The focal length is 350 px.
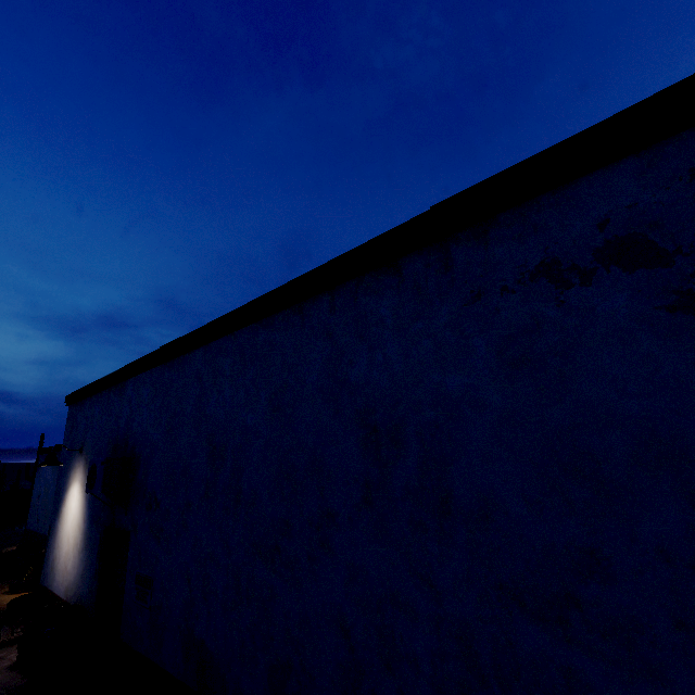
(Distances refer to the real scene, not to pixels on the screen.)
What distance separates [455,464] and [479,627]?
97 cm

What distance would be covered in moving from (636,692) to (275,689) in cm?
285

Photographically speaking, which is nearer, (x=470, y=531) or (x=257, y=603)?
(x=470, y=531)

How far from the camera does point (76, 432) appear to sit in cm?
823

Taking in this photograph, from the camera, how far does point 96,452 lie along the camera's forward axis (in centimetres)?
714

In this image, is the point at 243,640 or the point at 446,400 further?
the point at 243,640

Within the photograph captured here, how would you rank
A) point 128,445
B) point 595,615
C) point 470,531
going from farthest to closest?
point 128,445 > point 470,531 > point 595,615

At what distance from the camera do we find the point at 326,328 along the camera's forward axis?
3.54m

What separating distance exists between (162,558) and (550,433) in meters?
5.14

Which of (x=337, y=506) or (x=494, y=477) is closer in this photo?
(x=494, y=477)

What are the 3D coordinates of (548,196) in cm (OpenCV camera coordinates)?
(139, -104, 239)

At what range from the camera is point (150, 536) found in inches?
199

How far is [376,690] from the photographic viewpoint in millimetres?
2527

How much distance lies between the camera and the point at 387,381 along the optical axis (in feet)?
9.70

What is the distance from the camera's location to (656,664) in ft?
5.51

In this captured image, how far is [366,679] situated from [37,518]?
18.7m

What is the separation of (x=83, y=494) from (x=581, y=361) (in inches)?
356

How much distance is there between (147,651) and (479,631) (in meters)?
4.73

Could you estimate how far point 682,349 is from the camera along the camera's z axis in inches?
71.9

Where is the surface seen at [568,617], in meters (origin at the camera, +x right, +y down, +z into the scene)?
(1.22, 1.49, 1.92)

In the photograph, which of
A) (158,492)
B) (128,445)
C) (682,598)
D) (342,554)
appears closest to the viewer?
(682,598)

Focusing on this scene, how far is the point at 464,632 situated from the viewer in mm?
2232

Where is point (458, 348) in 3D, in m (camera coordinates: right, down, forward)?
(0.83, 0.00, 2.61)
